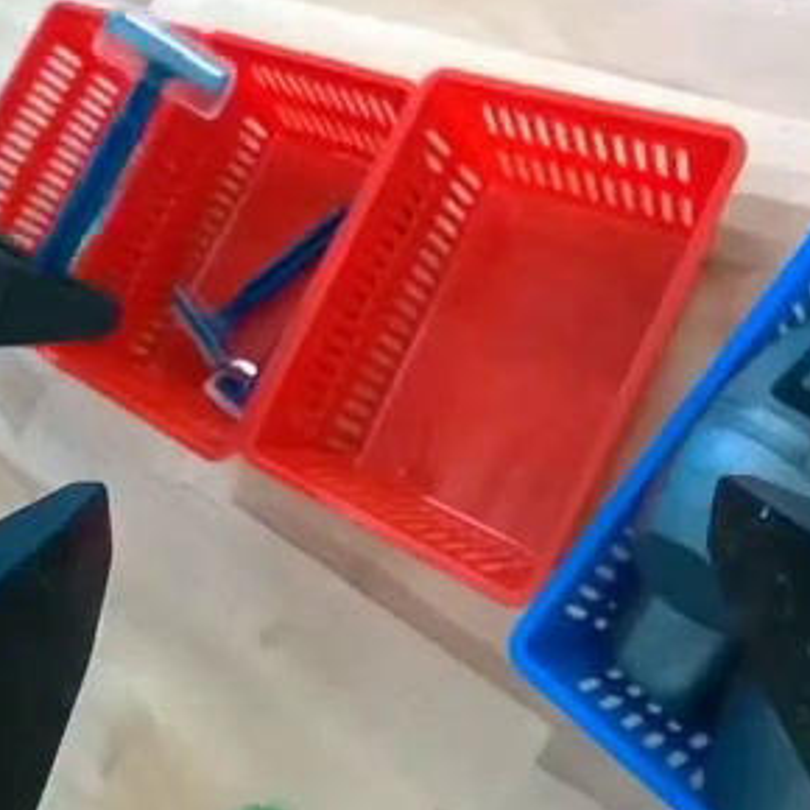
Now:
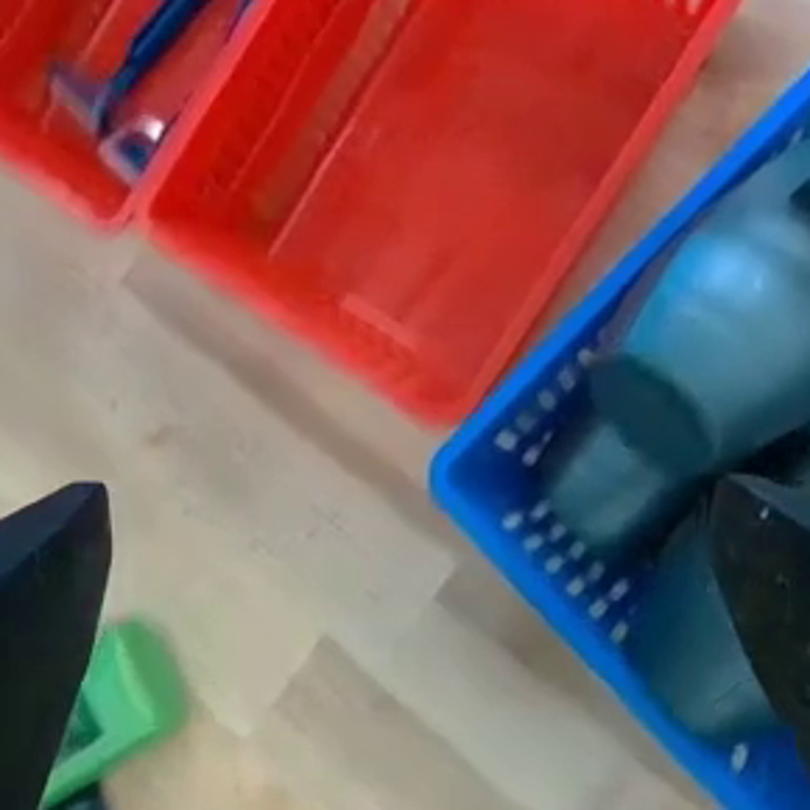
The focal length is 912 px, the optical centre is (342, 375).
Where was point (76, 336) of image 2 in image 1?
[195, 550]
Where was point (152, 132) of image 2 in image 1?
[248, 369]
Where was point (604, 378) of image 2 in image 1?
[646, 550]
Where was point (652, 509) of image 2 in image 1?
[708, 665]
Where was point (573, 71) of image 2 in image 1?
[596, 284]
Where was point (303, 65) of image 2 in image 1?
[368, 307]
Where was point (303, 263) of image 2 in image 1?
[385, 471]
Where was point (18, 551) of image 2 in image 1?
on the gripper
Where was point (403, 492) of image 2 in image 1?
[496, 669]
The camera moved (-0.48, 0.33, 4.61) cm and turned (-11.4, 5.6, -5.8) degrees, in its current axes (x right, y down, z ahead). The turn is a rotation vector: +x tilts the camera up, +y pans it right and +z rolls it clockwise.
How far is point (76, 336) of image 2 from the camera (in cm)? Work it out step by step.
In image 1: (195, 550)
Lens distortion: small
Without the rotation = (195, 550) rotated by (11.4, -5.6, 5.8) degrees = (97, 348)
Parallax in x = 97 − 76 = 21 px
Pixels from centre = 97 − 342 = -245 px
Depth = (focal length × move right − pixels from centre × move ahead) ÷ parallax = (912 × (-0.48) − (-245) × 4.61) ÷ 21 = (-437.76 − (-1129.45)) ÷ 21 = 691.69 ÷ 21 = 32.9 cm
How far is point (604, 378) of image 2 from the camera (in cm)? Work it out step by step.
In image 1: (646, 550)
Lens distortion: small
Without the rotation = (646, 550) rotated by (11.4, -5.6, 5.8) degrees = (535, 388)
Parallax in x = 535 − 604 = -69 px
Pixels from centre = 535 − 342 = 193 px
Depth = (focal length × move right − pixels from centre × move ahead) ÷ parallax = (912 × (-0.48) − 193 × 4.61) ÷ (-69) = (-437.76 − 889.73) ÷ (-69) = -1327.49 ÷ (-69) = 19.2 cm
